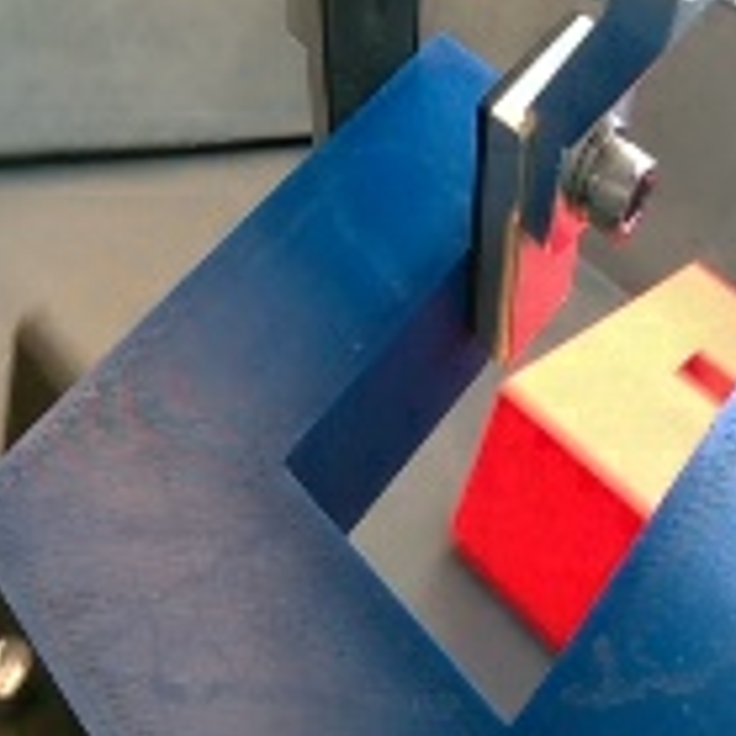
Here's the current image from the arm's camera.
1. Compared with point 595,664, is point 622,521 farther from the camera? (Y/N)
Y
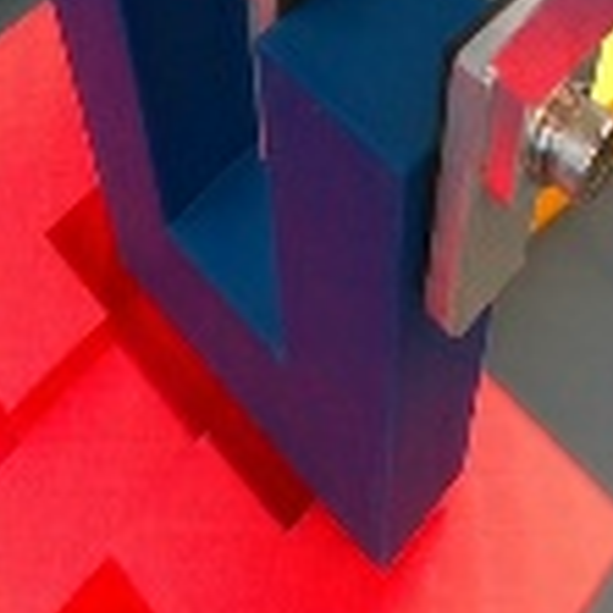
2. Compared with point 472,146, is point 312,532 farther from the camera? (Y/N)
Y
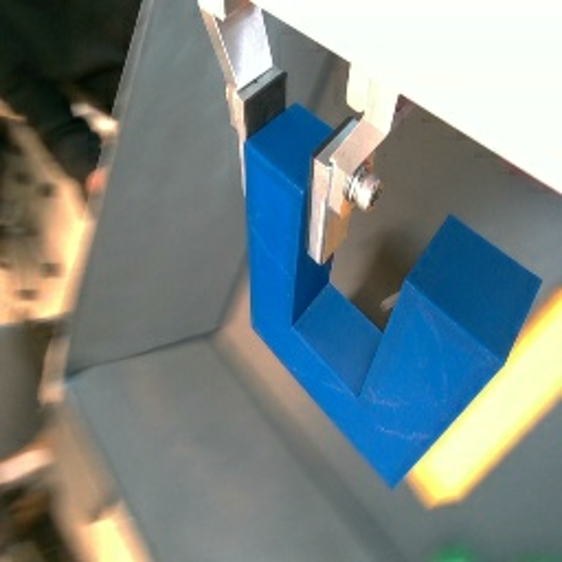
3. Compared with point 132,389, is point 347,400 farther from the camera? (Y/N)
N
